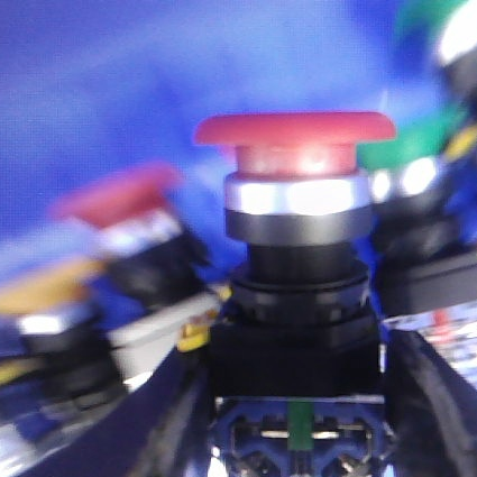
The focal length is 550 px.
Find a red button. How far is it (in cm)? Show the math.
Pixel: (290, 145)
Edge pixels: (294, 113), (296, 176)
Size in the image = sqrt((296 - 294)^2 + (176 - 113)^2) = 63 px
Physical size ≈ 1.2 cm
Distance from the camera = focal length * physical size / size in the image = 550 * 1.2 / 63 = 10.5 cm
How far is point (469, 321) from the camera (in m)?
0.170
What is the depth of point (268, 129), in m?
0.096
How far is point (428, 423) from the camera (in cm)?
9.1
